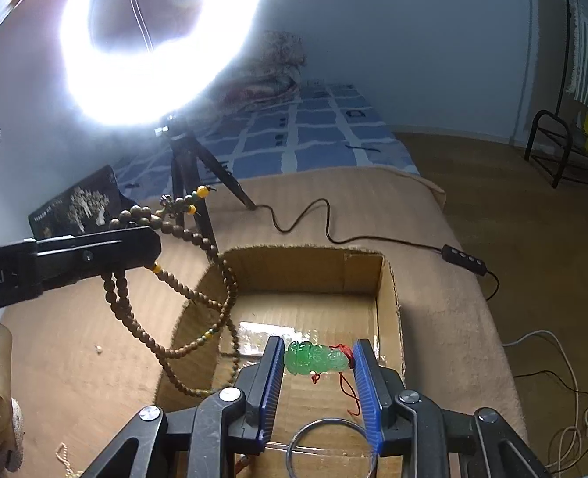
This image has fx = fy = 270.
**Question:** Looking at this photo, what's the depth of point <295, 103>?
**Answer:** 969 millimeters.

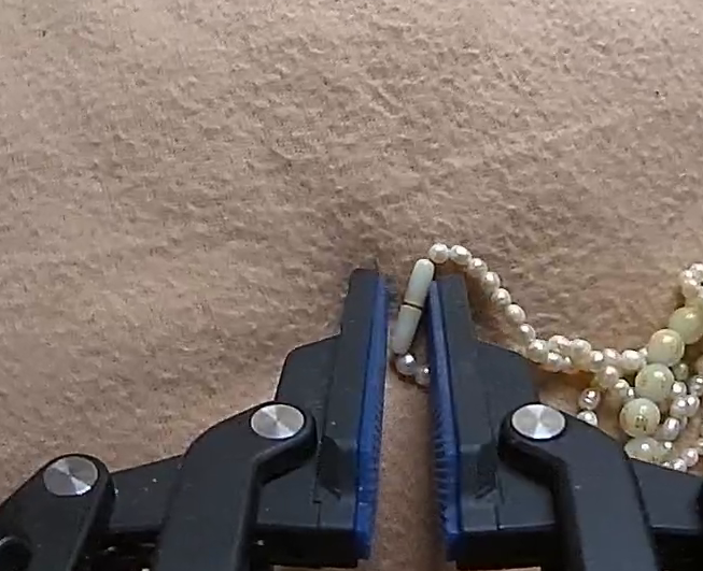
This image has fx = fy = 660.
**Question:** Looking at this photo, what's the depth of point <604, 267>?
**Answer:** 127 millimeters.

